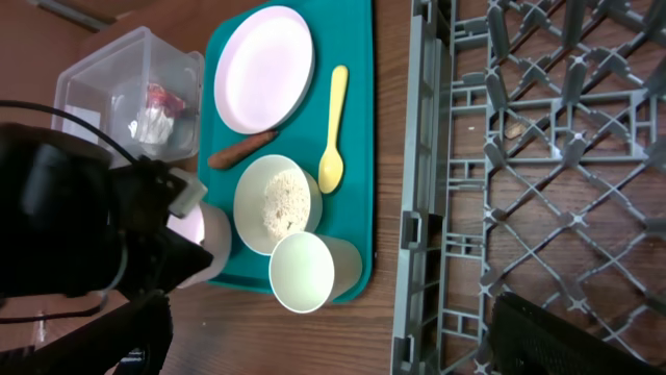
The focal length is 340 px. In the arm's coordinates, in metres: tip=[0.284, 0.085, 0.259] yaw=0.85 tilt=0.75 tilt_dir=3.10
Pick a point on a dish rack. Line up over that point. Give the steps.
Dish rack: at (614, 133)
Going straight down, the gripper lands at: (469, 255)
Error right in the picture ≈ 0.113 m
Error up in the picture ≈ 0.098 m
Picture right, in the arm's axes = (cos(yaw), sin(yaw)) = (cos(0.85), sin(0.85)) = (0.660, 0.751)
Picture up, in the arm's axes = (-sin(yaw), cos(yaw)) = (-0.751, 0.660)
Move = error right * picture right + error up * picture up = 0.113 * (0.660, 0.751) + 0.098 * (-0.751, 0.660) = (0.001, 0.150) m
Goal = tip + move = (0.284, 0.085) + (0.001, 0.150) = (0.285, 0.235) m
Distance to move = sqrt(0.001^2 + 0.150^2) = 0.150 m
Lined up to begin with (within 0.02 m)? 0.150 >= 0.02, so no
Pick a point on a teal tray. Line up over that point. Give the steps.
Teal tray: at (338, 19)
Going straight down, the gripper lands at: (469, 255)
Error right in the picture ≈ -0.147 m
Error up in the picture ≈ 0.294 m
Picture right, in the arm's axes = (cos(yaw), sin(yaw)) = (cos(0.85), sin(0.85)) = (0.660, 0.751)
Picture up, in the arm's axes = (-sin(yaw), cos(yaw)) = (-0.751, 0.660)
Move = error right * picture right + error up * picture up = -0.147 * (0.660, 0.751) + 0.294 * (-0.751, 0.660) = (-0.318, 0.084) m
Goal = tip + move = (0.284, 0.085) + (-0.318, 0.084) = (-0.034, 0.169) m
Distance to move = sqrt((-0.318)^2 + 0.084^2) = 0.329 m
Lined up to begin with (within 0.02 m)? 0.329 >= 0.02, so no
